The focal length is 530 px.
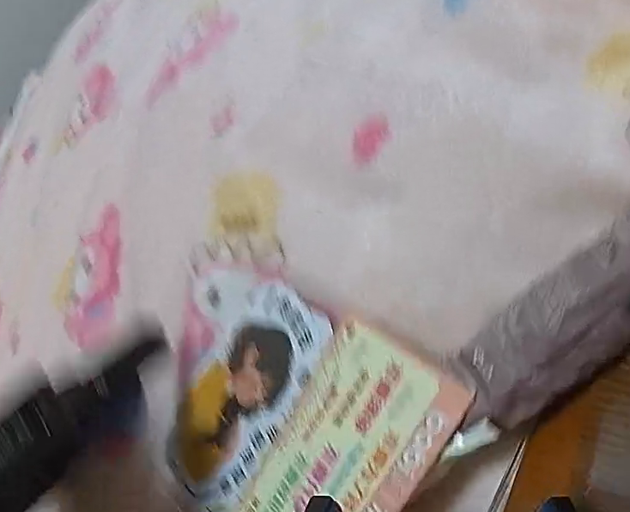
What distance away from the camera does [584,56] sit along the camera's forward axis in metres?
0.166

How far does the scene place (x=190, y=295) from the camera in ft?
0.763

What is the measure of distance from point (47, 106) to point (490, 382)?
55.8cm

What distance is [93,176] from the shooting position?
353mm

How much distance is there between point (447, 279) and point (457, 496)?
0.225ft

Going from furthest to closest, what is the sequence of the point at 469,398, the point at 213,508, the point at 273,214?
the point at 273,214
the point at 213,508
the point at 469,398

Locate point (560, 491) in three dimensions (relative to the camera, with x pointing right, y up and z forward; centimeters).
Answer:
(6.3, -6.1, 11.8)

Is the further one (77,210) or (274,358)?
(77,210)

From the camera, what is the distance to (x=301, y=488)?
0.533 feet

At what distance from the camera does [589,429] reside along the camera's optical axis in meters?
0.118

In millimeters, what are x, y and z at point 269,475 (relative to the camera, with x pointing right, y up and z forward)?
(-18, -74, 173)

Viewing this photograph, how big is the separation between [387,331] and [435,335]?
0.65 inches

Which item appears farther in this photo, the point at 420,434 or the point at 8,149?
the point at 8,149

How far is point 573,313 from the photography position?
119 mm

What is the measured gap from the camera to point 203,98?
0.285 m

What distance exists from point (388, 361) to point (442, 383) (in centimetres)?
2.1

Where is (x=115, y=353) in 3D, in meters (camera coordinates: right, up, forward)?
(-0.077, -0.033, 0.190)

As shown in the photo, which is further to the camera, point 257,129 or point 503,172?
point 257,129

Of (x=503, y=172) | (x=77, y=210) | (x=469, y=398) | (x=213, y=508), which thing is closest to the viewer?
(x=469, y=398)

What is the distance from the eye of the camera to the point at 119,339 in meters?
0.263

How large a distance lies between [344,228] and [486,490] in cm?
10.2

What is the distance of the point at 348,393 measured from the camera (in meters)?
0.164

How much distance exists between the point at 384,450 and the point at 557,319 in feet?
0.211
